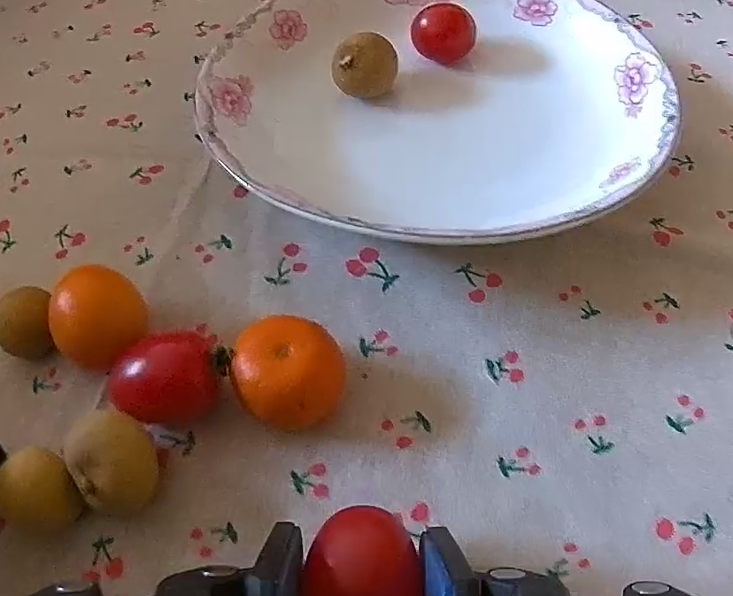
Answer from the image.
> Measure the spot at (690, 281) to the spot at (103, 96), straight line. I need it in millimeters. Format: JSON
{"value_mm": 276}
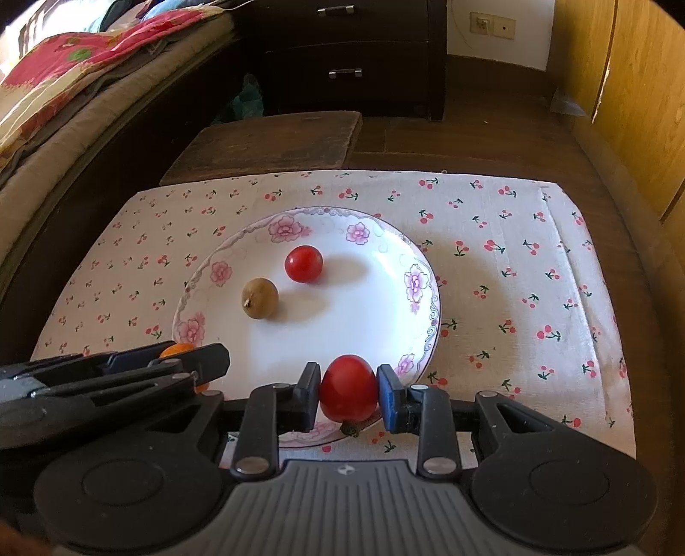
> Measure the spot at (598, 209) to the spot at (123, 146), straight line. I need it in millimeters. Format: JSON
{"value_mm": 1038}
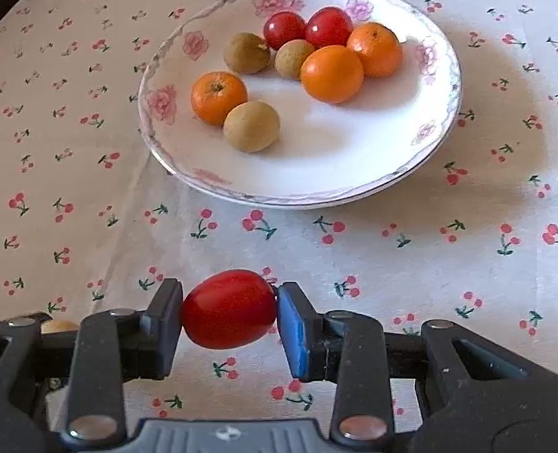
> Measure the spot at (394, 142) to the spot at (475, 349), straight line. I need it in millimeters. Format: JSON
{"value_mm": 174}
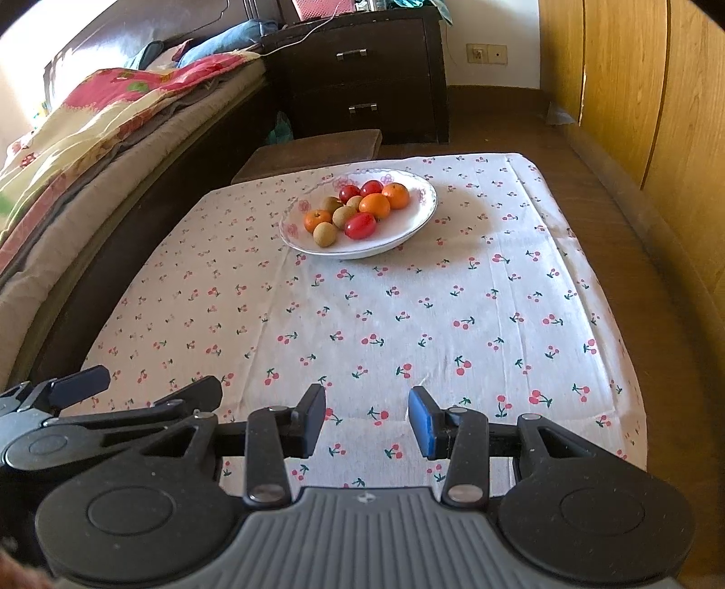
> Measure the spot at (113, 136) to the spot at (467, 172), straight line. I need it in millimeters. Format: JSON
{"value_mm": 598}
